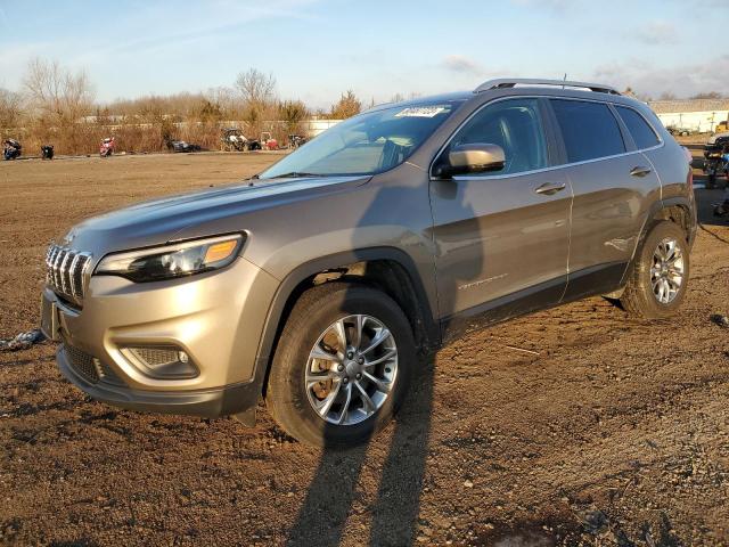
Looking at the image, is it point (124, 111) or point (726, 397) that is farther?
point (124, 111)

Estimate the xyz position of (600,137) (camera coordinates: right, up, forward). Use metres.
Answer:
(1.81, 1.04, 4.38)

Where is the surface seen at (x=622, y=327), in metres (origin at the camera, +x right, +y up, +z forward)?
(2.15, -0.45, 4.77)

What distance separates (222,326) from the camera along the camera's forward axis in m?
2.54

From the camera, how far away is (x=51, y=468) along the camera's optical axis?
290 cm

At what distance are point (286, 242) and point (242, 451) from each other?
1.20 m

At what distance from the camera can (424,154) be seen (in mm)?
3340

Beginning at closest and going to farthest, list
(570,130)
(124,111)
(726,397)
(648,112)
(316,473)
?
1. (316,473)
2. (726,397)
3. (570,130)
4. (648,112)
5. (124,111)

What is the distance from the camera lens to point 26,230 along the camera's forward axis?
9.83 m

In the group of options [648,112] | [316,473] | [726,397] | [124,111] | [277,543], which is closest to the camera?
[277,543]

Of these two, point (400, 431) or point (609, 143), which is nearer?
point (400, 431)

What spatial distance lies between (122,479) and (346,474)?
111 cm

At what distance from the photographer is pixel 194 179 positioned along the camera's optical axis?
2038 centimetres

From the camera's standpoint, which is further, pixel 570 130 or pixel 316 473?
pixel 570 130

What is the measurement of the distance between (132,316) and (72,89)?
227 ft

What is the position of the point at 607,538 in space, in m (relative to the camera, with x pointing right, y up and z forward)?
(0.98, -1.07, 2.31)

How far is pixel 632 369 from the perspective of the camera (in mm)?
3951

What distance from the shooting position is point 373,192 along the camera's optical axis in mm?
3049

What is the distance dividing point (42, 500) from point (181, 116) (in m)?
60.1

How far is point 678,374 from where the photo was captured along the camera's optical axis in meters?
3.86

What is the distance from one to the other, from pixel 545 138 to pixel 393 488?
8.48ft

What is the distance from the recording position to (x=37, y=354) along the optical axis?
14.3 feet

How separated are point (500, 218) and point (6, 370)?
3568mm
